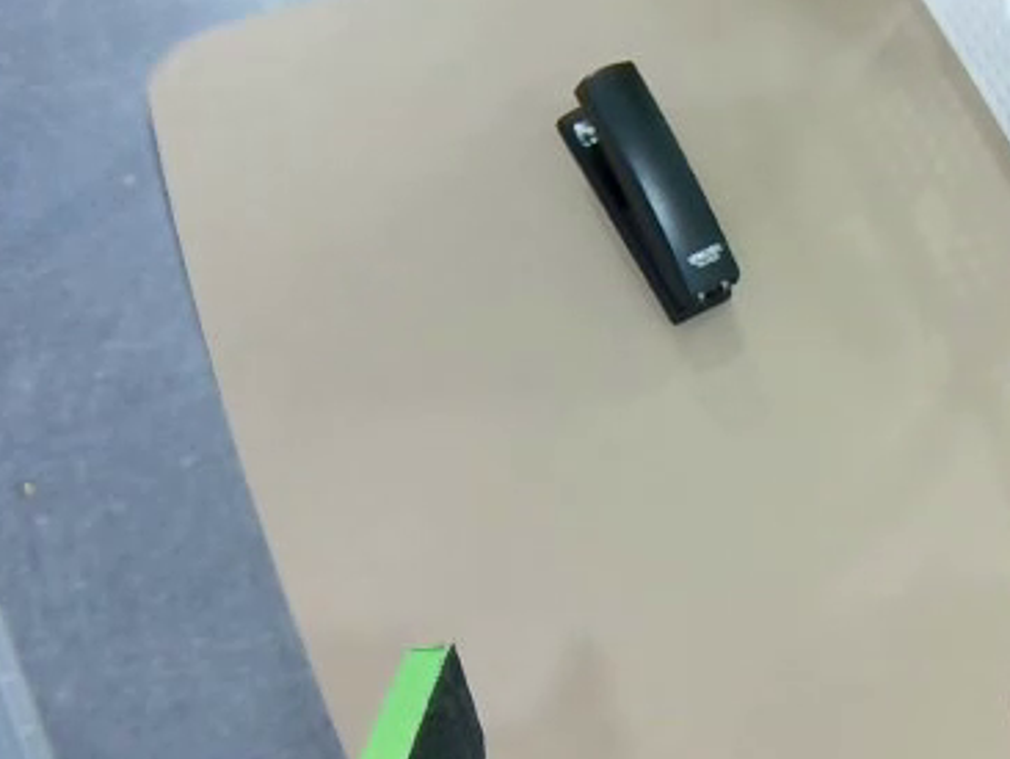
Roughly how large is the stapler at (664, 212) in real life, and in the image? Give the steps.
Actual size ≈ 12.0 cm
Edges: (584, 77), (719, 305)
Size in pixels = √((719 - 584)² + (305 - 77)²) = 265 px
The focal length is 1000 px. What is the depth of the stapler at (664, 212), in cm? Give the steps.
Distance = focal length · actual size / size in pixels = 1000 · 12.0 / 265 = 45.3 cm
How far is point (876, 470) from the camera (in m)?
0.466
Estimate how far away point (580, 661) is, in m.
0.415
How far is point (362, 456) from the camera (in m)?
0.425
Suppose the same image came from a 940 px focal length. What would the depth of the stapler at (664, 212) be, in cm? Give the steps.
Distance = focal length · actual size / size in pixels = 940 · 12.0 / 265 = 42.6 cm
